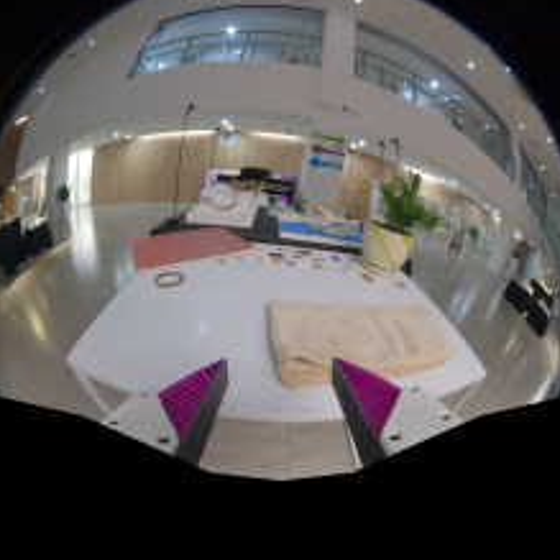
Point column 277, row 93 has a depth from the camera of 9 ft.
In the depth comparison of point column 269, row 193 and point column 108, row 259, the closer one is point column 108, row 259.
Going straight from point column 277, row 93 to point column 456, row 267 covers 17 ft.
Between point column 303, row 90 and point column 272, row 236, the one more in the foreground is point column 272, row 236.
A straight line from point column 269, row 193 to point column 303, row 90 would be 6 ft long.
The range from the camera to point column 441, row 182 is 16 ft.
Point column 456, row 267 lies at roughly 13 ft from the camera.
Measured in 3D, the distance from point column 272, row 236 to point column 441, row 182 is 23 ft.
